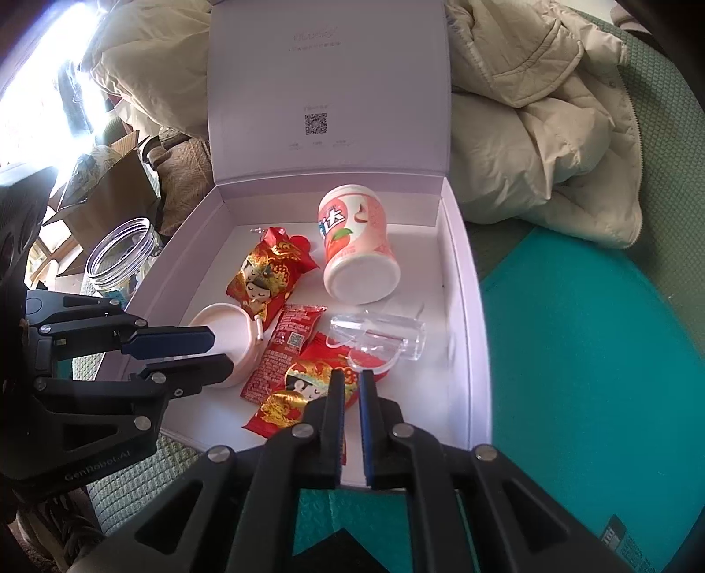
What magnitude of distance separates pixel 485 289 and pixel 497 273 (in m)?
0.025

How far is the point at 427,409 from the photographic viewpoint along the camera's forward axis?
5.78 inches

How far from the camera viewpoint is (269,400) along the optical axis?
13.1 centimetres

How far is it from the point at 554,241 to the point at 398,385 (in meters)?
0.232

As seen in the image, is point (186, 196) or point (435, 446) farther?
point (186, 196)

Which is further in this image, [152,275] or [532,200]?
[532,200]

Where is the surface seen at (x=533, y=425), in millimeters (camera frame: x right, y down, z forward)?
(118, 78, 132)

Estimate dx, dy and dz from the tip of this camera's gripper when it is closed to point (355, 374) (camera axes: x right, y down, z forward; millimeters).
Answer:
(2, 3, 18)

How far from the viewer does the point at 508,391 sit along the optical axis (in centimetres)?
14.8

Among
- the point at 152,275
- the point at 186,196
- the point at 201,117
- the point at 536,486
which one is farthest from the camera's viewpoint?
the point at 186,196

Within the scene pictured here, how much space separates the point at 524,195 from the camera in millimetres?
195

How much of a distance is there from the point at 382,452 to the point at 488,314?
14.9cm

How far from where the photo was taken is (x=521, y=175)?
0.183 metres

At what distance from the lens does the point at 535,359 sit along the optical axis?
0.158 m

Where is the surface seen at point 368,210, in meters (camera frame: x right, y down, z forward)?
(0.013, -0.066, 0.182)

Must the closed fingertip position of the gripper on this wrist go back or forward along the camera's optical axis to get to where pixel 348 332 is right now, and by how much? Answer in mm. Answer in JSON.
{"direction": "forward", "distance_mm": 43}

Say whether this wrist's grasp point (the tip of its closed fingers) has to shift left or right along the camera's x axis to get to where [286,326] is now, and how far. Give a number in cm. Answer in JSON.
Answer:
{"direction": "left", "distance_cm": 4.4}

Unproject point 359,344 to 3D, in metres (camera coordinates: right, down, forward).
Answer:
(0.006, 0.025, 0.166)

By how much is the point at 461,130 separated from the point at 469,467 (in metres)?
0.238

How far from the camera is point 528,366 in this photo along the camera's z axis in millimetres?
156

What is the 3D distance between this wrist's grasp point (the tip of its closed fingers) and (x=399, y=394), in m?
0.042

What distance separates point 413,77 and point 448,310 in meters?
0.186

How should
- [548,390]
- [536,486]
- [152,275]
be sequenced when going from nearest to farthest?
[536,486], [548,390], [152,275]

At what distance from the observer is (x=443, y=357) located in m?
0.165

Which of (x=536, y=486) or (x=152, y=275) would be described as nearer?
(x=536, y=486)

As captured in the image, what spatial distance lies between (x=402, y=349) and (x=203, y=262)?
0.635 feet

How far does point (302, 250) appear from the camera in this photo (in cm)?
19.8
